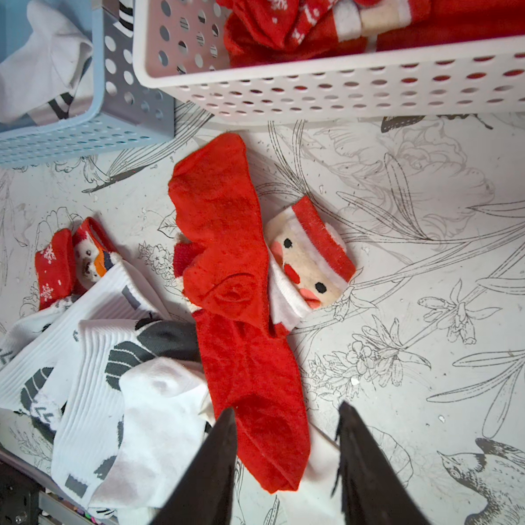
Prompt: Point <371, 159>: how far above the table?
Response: 0.0 centimeters

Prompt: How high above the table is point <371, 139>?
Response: 0.0 centimeters

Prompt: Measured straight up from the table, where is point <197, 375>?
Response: 2.3 centimeters

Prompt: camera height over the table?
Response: 22.3 centimeters

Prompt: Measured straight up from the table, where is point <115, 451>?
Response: 2.5 centimeters

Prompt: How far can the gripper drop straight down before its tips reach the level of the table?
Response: 13.6 centimeters

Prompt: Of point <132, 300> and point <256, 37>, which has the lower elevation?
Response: point <132, 300>

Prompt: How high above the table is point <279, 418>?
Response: 1.6 centimeters

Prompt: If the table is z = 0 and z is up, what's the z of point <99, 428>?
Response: 2.9 centimeters

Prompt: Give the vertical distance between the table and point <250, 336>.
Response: 1.6 centimeters

